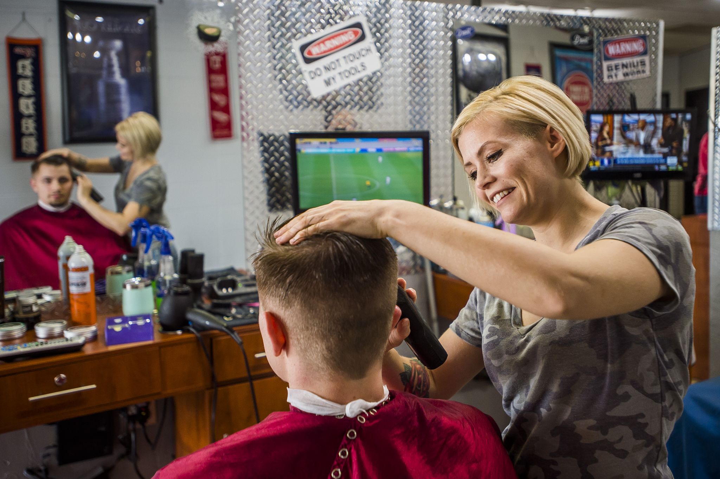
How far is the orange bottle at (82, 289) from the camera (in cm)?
207.8
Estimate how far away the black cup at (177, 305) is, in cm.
208.4
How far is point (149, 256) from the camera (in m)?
2.557
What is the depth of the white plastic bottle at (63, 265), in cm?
243.6
